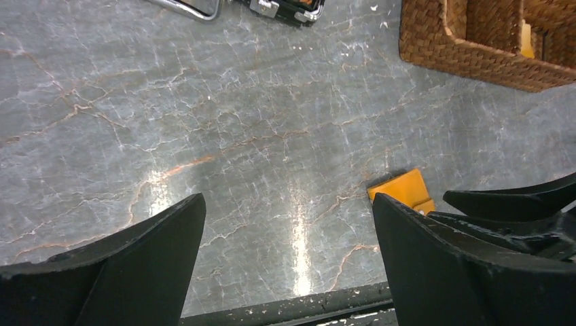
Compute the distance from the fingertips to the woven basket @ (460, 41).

0.290m

